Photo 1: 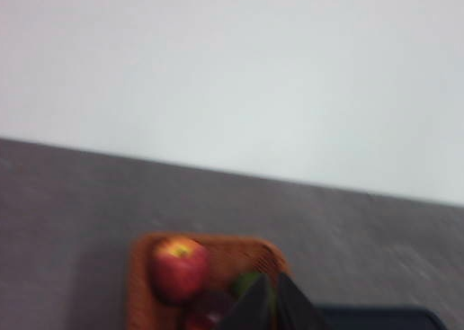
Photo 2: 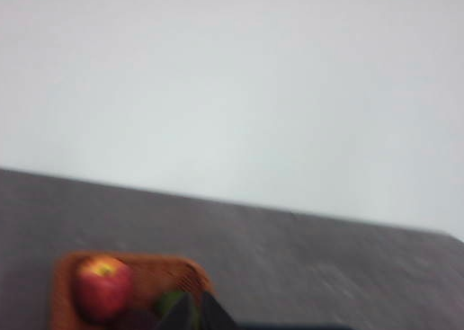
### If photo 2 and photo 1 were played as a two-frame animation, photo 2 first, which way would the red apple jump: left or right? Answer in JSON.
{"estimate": "right"}

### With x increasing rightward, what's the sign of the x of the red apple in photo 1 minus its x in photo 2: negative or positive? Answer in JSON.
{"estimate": "positive"}

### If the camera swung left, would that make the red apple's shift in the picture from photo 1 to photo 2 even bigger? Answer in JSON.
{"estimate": "no"}

